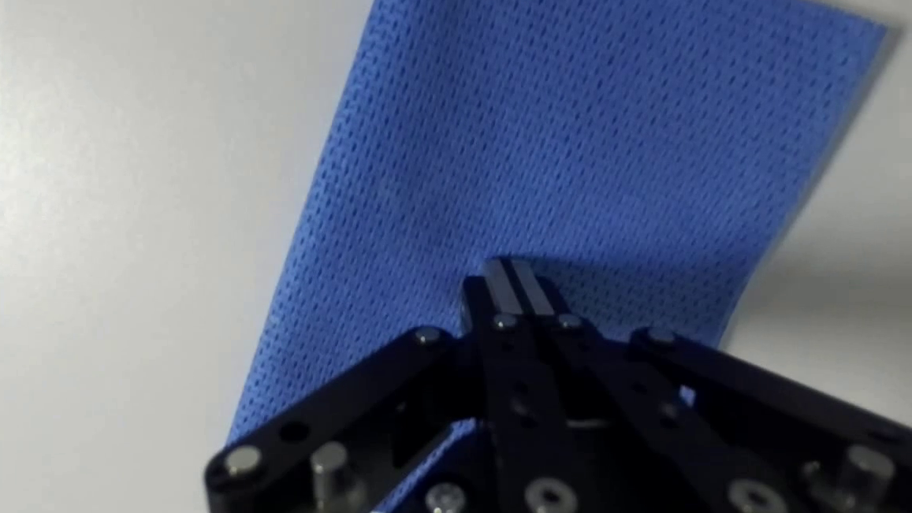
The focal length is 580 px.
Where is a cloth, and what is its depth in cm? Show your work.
Pixel: (574, 131)
Opposite edges: (323, 150), (741, 292)
Size in pixels = √((741 - 323)² + (292 - 150)²) = 441 px
Physical size ≈ 13.4 cm
Depth = focal length · physical size / size in pixels = 580 · 13.4 / 441 = 17.6 cm
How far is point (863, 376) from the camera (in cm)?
19.3
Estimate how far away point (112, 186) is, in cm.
17.6
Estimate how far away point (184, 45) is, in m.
0.17
